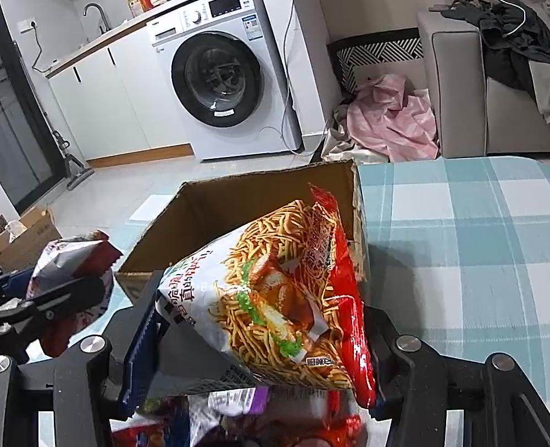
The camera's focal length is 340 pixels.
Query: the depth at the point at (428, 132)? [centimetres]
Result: Around 147.9 centimetres.
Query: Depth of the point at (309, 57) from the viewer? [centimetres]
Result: Somewhere near 149.8 centimetres.
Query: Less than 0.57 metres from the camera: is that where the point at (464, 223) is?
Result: yes
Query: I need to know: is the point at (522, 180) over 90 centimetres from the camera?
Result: no
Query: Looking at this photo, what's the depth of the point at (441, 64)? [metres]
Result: About 1.037 metres from the camera.
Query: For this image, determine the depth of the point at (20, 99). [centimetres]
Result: Approximately 195.5 centimetres.
